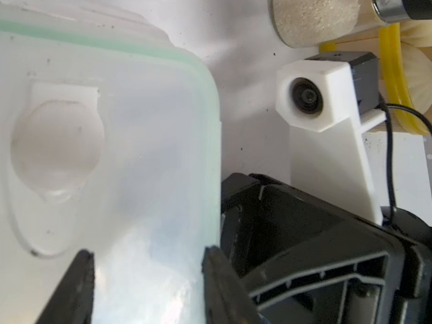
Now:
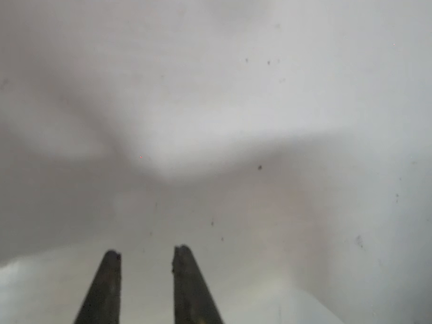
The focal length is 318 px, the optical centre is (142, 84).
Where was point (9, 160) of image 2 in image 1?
out of view
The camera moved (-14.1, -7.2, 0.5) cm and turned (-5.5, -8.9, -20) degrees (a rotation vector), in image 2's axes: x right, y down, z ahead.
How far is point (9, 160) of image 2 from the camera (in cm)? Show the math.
Match in image 1: out of view, so can't triangulate
Estimated depth ≈ 8.9 cm
